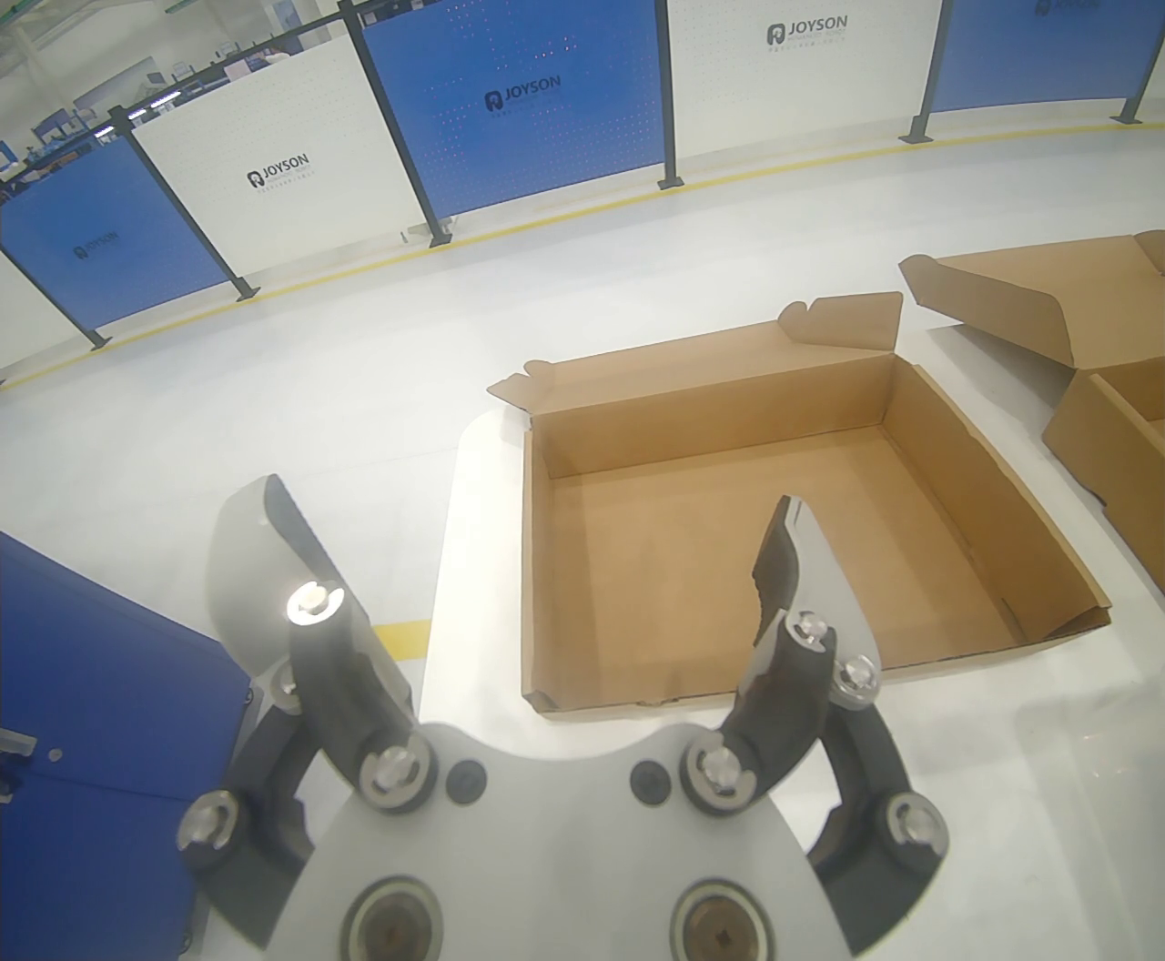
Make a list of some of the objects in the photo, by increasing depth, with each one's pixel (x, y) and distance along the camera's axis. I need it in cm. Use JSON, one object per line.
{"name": "open cardboard box", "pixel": [656, 476], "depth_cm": 39.4}
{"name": "white partition panel", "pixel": [745, 72], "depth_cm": 225.8}
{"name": "blue partition panel", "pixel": [492, 102], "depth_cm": 235.1}
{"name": "white partition panel", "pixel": [294, 157], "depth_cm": 249.8}

